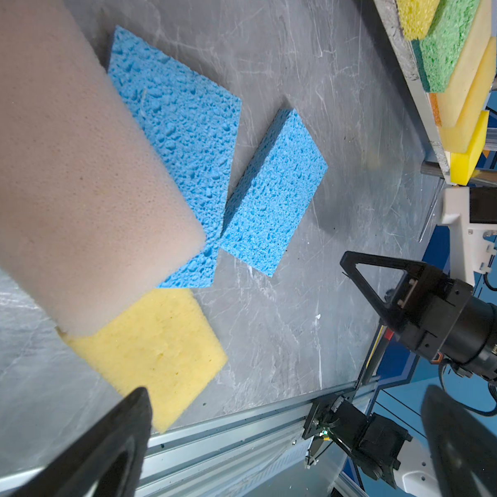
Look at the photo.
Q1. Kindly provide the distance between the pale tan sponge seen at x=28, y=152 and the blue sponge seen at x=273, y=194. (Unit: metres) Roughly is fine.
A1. roughly 0.16 meters

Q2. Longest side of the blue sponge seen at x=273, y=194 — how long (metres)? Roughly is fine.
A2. roughly 0.12 meters

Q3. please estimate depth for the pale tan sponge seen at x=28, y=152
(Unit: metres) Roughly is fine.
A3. roughly 0.10 meters

